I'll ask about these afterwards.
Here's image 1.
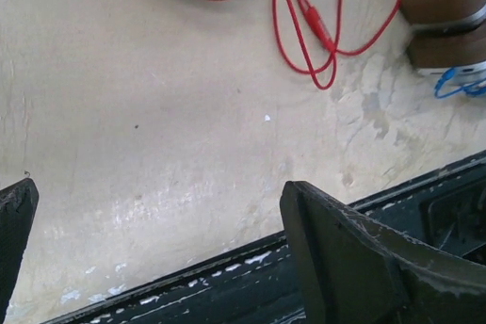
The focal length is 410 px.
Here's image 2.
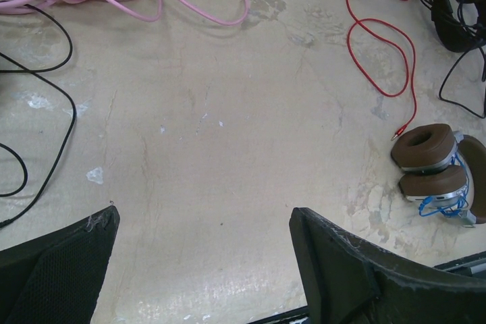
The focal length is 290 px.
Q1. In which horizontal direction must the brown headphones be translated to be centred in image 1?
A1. Left

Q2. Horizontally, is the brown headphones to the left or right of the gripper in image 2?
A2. Right

